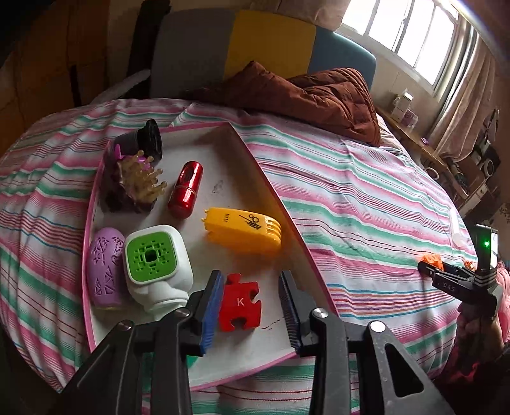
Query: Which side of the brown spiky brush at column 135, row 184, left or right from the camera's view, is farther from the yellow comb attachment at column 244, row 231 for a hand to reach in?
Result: left
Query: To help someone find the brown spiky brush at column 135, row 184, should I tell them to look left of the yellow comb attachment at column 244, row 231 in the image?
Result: yes
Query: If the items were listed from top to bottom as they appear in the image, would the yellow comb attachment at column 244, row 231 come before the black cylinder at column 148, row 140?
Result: no
